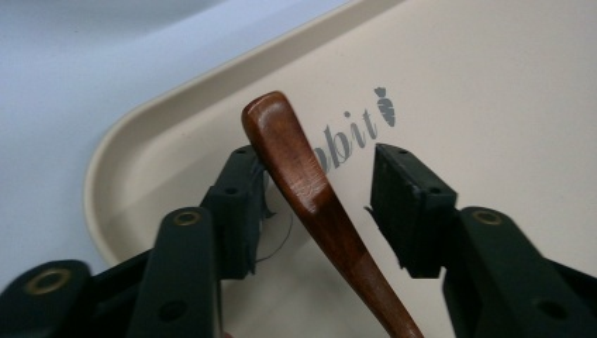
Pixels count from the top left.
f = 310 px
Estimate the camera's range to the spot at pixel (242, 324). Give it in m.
The spot at pixel (242, 324) sits about 0.106 m away.

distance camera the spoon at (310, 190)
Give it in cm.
Estimated at 8.4 cm.

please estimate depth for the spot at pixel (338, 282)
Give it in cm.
Approximately 11.9 cm.

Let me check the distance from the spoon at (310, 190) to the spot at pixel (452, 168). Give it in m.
Looks like 0.097 m.

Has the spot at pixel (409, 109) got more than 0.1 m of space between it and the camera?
yes

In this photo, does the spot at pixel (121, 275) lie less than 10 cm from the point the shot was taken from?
yes

